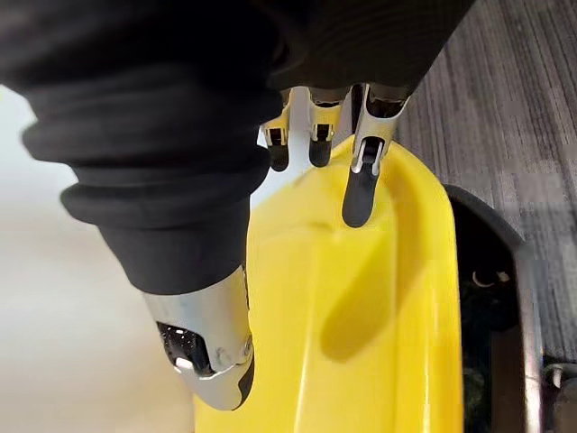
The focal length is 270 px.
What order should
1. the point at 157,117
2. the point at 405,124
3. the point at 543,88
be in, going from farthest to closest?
the point at 405,124 > the point at 543,88 > the point at 157,117

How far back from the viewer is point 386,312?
0.136 meters

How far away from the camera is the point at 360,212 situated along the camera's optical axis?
0.140 m

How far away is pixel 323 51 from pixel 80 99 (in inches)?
2.03

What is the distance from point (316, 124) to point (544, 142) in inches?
22.08

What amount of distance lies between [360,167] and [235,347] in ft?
0.316

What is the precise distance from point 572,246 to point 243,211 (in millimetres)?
592

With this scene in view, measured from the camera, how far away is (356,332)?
14.6 centimetres

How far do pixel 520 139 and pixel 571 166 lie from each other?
0.095 m

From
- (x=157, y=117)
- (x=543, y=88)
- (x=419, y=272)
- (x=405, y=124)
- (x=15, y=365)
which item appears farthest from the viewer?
(x=405, y=124)

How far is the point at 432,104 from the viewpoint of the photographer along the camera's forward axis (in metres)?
0.645

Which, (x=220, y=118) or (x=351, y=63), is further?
(x=351, y=63)

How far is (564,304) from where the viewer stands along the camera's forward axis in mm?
410

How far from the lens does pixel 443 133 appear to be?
61.2 centimetres

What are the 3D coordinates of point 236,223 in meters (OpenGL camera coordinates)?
(-0.010, 0.001, -0.062)

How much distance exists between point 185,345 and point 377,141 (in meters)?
0.110

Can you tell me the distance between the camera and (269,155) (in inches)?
2.58

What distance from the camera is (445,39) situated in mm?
71

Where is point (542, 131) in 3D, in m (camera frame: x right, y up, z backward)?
(0.472, 0.173, -0.482)

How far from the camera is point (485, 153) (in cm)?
54.3

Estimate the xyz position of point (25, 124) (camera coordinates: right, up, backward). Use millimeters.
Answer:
(-257, 103, -270)

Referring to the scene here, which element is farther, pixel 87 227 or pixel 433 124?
pixel 433 124

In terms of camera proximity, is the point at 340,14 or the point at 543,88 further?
the point at 543,88
